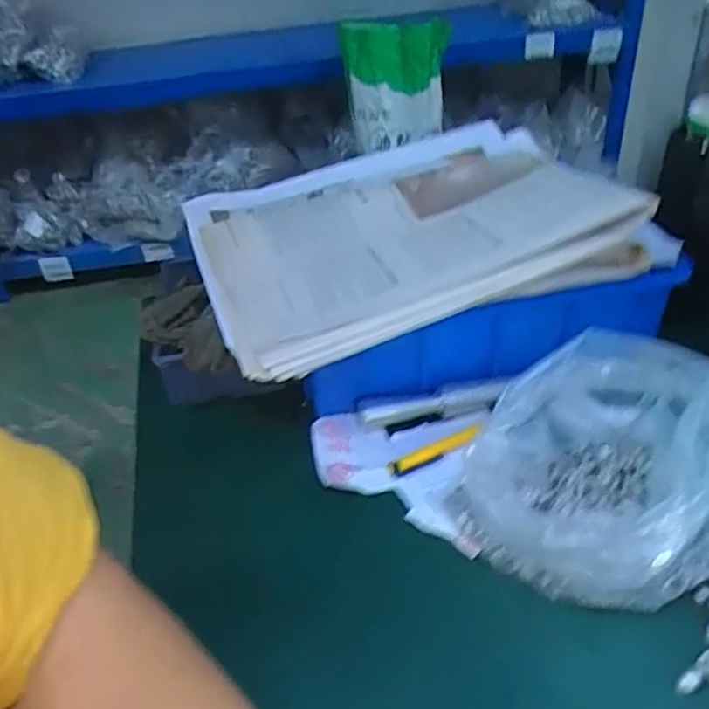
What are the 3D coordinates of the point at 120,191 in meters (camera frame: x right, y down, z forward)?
(-0.853, -0.594, 2.547)

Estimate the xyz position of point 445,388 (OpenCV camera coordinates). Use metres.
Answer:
(0.066, 0.024, 0.508)

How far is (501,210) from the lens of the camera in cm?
50.2

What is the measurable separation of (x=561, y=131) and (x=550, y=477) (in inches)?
65.72

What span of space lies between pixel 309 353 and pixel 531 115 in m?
1.624

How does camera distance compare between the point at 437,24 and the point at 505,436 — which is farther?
the point at 437,24

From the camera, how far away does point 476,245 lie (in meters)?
0.470

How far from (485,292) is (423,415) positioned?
114mm

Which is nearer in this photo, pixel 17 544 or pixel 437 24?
pixel 17 544

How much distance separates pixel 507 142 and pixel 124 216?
2224 mm

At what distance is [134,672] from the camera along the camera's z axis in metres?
0.287

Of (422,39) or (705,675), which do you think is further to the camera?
(422,39)

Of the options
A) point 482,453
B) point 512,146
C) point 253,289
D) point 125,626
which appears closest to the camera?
point 125,626

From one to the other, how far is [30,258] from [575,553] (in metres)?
2.555

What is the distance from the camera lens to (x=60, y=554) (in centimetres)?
28.0

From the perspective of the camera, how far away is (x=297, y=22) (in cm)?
262.7

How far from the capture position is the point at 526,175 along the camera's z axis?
0.526 metres

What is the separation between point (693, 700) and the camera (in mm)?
344

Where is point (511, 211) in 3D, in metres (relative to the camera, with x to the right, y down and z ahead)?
(0.111, -0.101, 0.493)

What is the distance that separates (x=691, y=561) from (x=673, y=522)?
0.265 feet

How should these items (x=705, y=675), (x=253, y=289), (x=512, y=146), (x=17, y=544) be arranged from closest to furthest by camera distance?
1. (x=17, y=544)
2. (x=705, y=675)
3. (x=253, y=289)
4. (x=512, y=146)

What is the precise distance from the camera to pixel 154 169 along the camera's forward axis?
8.971 ft

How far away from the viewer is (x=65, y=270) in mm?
2526
